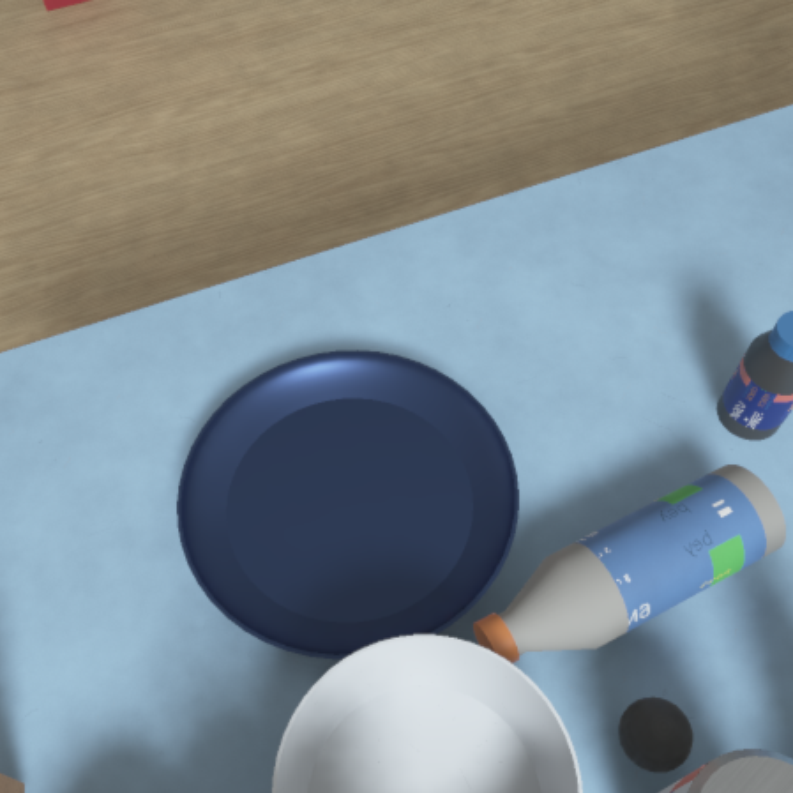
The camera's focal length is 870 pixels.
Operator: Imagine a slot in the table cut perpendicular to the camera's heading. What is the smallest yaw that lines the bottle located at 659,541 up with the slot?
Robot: 28°
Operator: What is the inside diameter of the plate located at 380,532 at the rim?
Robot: 21.6cm
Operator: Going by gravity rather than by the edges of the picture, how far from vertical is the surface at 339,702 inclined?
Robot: 8°
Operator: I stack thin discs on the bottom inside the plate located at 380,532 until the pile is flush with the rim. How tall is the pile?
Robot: 1.9cm
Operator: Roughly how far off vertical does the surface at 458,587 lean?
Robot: 60°
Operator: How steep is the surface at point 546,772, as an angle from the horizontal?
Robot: 81°
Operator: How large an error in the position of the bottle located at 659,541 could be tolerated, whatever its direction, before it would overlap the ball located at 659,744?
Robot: 3.4cm
